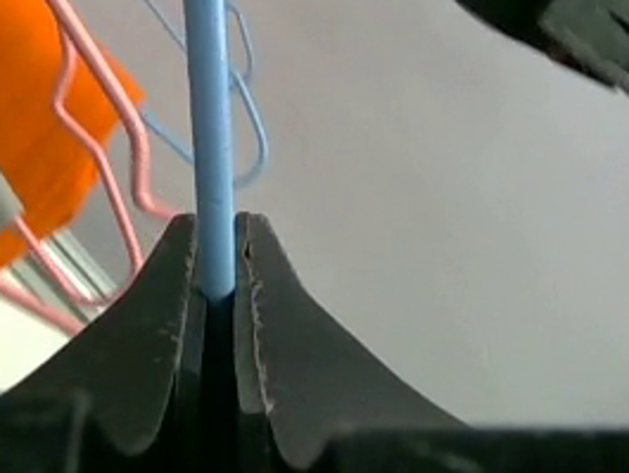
Could you estimate how far the surface at x=388, y=421 is from the camera in cm? -> about 7.5 cm
Distance to the surface at x=380, y=91 exceeds distance to the surface at x=24, y=17 by how much in cm? -> about 39.7 cm
From the camera, how far is the surface at x=478, y=417 in cm? -> about 94.2 cm
Guess how far the surface at x=480, y=155 is from the lens. Answer in cm. -> about 83.4 cm
Does the surface at x=41, y=440 fall at a range of less than 8.2 cm from the camera? -> yes
